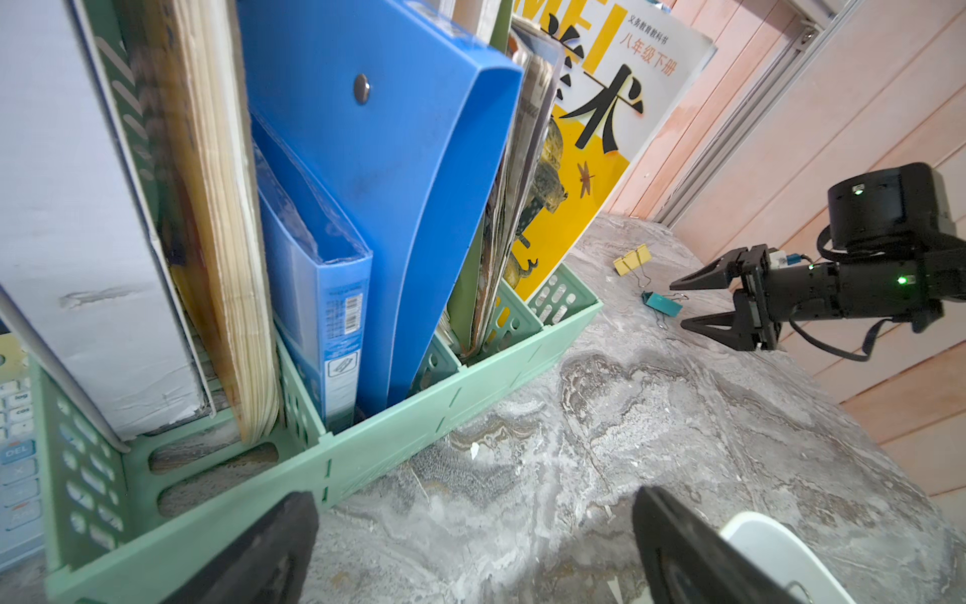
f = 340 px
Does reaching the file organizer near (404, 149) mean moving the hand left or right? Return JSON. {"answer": "left"}
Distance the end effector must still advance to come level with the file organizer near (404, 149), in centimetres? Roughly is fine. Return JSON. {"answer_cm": 5}
